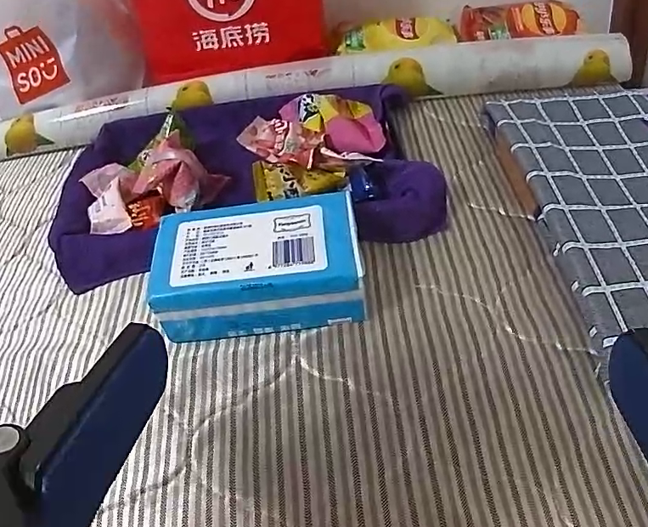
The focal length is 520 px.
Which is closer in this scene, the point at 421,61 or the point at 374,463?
the point at 374,463

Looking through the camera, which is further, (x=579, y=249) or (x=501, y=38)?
(x=501, y=38)

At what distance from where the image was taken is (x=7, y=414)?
363mm

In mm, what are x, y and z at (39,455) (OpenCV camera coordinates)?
(-48, 34, 75)

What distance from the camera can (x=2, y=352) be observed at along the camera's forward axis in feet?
1.336

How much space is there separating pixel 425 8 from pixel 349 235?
472 mm

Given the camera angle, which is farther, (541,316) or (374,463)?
(541,316)

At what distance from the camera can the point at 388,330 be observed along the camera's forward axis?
388 millimetres

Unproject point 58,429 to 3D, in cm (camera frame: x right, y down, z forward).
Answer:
(-4.7, 3.1, 8.1)

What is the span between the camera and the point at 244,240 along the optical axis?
0.384 metres

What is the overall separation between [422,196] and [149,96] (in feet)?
1.156

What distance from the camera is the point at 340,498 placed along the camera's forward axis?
306 millimetres

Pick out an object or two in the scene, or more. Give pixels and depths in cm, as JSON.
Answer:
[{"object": "folded grey checked cloth", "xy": [640, 212], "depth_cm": 39.4}, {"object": "blue tissue pack", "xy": [256, 265], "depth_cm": 36.7}, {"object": "purple cloth", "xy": [422, 204], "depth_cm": 42.9}]

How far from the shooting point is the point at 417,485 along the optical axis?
30.5 cm

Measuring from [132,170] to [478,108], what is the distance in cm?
39.8

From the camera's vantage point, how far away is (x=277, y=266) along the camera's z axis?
0.364 m

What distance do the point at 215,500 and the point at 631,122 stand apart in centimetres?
52.1

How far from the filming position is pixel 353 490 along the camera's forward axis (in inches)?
12.14
